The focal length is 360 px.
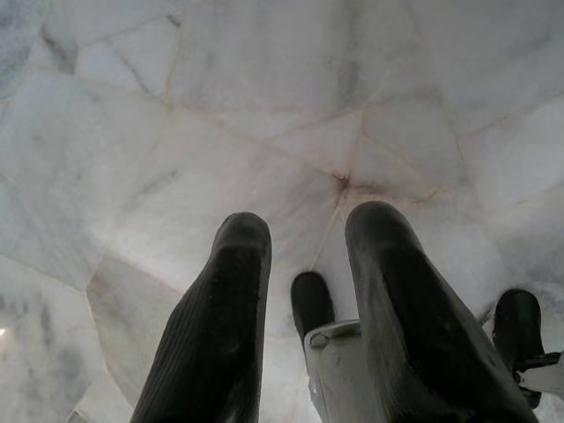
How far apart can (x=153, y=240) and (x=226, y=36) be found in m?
0.424

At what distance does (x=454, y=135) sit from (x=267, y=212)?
37.4cm

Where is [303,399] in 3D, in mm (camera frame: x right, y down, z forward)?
(35, 339, 621)

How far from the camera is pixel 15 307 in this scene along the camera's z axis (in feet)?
2.250

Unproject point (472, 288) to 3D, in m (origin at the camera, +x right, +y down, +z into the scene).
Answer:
(0.332, 0.141, 0.617)

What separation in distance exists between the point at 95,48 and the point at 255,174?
42.8 cm

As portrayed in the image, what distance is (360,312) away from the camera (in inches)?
3.37

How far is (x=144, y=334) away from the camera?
2.170ft

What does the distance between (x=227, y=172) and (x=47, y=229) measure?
37.8 cm

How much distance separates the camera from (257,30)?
2.285 feet

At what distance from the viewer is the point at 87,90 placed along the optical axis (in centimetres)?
71.4

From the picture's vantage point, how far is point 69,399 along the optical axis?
2.175ft

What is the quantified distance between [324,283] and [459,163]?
1.084ft

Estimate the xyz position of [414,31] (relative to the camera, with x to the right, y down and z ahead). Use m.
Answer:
(0.251, -0.340, 0.676)

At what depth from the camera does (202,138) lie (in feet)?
2.234

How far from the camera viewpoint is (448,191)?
64.1cm

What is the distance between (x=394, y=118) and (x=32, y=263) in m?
0.756

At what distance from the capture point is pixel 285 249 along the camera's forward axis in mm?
646
